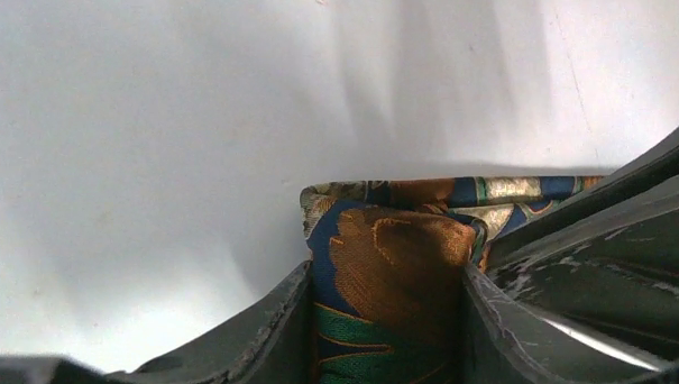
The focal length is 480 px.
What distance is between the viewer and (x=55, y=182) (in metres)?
0.14

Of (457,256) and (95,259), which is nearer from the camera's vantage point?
(457,256)

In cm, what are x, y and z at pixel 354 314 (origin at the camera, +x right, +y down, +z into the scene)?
(0.4, 2.9, 11.4)

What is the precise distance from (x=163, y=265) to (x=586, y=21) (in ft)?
0.78

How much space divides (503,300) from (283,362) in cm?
4.8

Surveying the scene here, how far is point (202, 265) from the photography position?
0.15m

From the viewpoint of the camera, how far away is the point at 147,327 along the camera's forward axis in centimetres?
14.5

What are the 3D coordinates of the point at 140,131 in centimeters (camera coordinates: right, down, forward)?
(-5.6, -1.7, 14.6)

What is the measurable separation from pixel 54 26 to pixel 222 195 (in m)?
0.06

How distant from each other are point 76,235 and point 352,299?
79 millimetres

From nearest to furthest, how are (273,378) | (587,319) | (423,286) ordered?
(273,378) < (423,286) < (587,319)

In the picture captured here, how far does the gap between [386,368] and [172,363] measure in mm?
56

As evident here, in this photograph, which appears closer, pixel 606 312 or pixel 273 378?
pixel 273 378

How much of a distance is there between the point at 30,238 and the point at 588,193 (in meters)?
0.17

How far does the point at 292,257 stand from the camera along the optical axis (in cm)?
16.7

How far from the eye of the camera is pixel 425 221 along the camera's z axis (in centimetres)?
11.4

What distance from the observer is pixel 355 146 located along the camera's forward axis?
0.18 meters

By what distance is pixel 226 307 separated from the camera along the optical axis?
15.6cm

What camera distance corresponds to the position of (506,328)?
86 millimetres

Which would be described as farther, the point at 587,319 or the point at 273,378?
the point at 587,319

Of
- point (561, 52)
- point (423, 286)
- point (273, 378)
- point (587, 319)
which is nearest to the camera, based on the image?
point (273, 378)

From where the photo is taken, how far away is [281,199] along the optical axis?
165 mm

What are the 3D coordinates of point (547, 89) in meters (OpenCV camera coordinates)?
(0.104, -0.051, 0.232)
